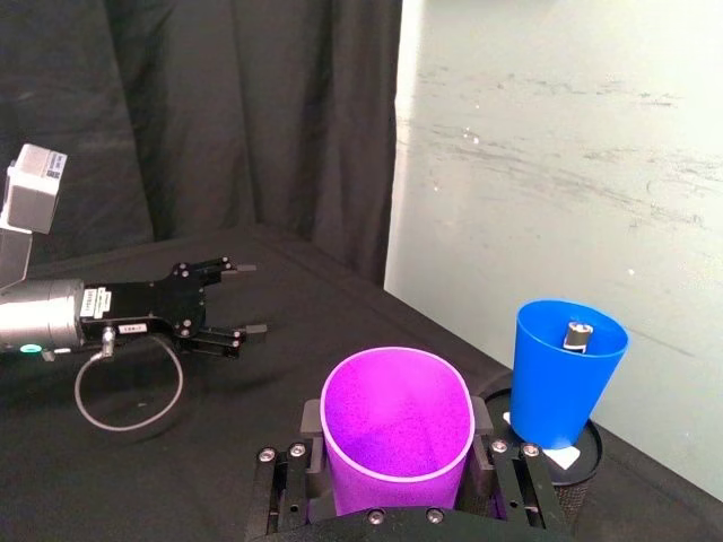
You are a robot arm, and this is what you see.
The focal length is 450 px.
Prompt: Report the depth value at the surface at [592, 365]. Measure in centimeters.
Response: 24.2 centimeters.

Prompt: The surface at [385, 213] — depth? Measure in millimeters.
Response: 994 millimeters.

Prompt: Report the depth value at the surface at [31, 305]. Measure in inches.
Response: 13.5 inches.

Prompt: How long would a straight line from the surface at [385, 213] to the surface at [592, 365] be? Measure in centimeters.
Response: 77.6 centimeters.

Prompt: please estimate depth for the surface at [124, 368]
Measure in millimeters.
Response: 484 millimeters.

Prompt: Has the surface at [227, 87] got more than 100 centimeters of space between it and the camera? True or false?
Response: False.

